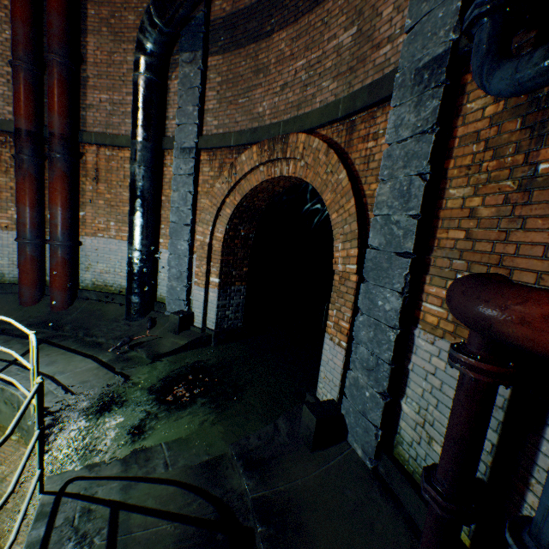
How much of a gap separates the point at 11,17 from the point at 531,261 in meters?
10.6

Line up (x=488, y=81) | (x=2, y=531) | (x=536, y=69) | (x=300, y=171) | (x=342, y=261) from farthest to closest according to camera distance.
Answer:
1. (x=2, y=531)
2. (x=300, y=171)
3. (x=342, y=261)
4. (x=488, y=81)
5. (x=536, y=69)

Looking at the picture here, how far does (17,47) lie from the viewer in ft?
20.7

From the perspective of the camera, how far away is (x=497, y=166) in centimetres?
215

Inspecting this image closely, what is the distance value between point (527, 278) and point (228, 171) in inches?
214

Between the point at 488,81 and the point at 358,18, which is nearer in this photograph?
the point at 488,81

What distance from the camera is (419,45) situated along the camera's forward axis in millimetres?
2742

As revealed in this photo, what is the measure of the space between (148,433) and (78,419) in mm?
1108

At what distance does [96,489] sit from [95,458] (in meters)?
1.04

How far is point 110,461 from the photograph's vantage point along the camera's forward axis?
3.38m

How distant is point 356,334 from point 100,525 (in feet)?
10.6

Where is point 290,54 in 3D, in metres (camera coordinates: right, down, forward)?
(0.29, -3.98, 4.96)

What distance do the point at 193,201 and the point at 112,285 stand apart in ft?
11.8

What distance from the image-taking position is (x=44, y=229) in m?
7.58

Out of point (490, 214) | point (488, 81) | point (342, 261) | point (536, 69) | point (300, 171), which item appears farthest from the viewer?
point (300, 171)

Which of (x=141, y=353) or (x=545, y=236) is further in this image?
(x=141, y=353)

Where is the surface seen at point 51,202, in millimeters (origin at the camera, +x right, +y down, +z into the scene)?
(-5559, -1810, 6855)

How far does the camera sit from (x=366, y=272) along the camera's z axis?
10.8ft

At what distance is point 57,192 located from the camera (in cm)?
682

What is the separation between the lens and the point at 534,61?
153 cm

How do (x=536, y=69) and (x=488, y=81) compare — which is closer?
(x=536, y=69)

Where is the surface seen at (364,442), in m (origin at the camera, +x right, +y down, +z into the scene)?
(1.04, 1.93, 3.16)

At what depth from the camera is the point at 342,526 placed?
266cm
